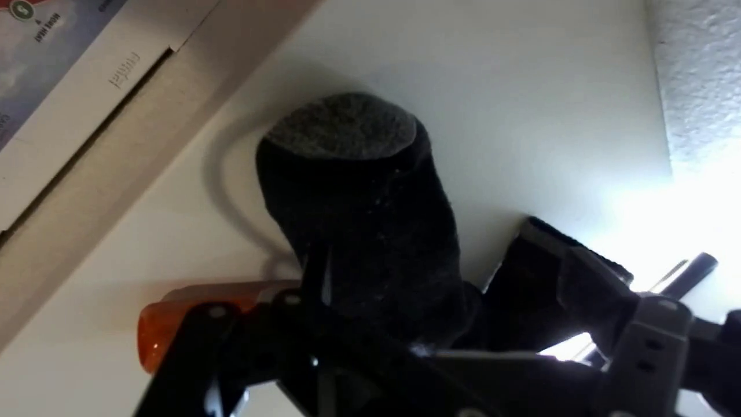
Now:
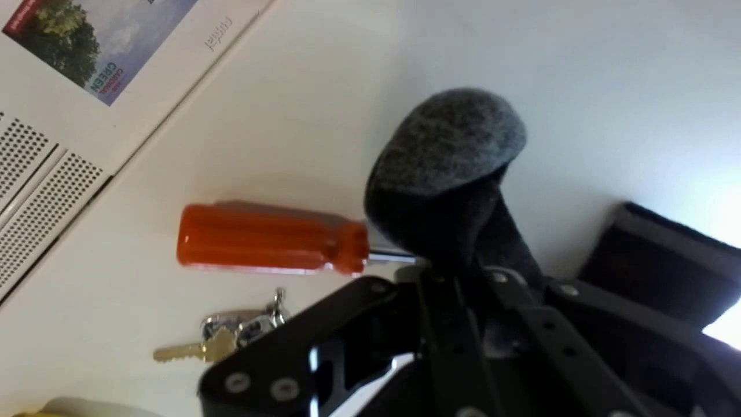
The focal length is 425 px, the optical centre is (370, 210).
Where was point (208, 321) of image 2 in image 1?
hidden
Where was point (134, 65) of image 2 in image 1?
[22, 110]
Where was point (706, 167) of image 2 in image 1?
[596, 186]
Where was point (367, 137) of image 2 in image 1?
hidden
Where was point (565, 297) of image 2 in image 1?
on the gripper
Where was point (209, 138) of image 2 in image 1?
[159, 234]
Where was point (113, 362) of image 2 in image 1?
out of view
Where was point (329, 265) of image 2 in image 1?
hidden
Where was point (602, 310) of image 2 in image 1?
on the gripper
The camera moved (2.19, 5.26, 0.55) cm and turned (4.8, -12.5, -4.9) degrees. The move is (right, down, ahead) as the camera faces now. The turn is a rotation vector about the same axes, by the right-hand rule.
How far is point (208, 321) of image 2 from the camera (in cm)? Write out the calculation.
In image 1: hidden, so can't triangulate
Depth by eye ≈ 23.9 cm
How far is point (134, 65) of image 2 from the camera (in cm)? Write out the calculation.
In image 1: (22, 110)
Lens distortion: small
With the camera's turn undone = (22, 110) rotated by (-4.8, 12.5, 4.9) degrees = (166, 136)
Shift in y = 136 - 65 = 71 px
Pixels from centre = 136 - 210 = -74 px
Depth = (focal length * move down - pixels from centre * move ahead) / shift = (425 * 5.26 - (-74) * 0.55) / 71 = (2235.5 - (-40.7)) / 71 = 2276.2 / 71 = 32.1 cm
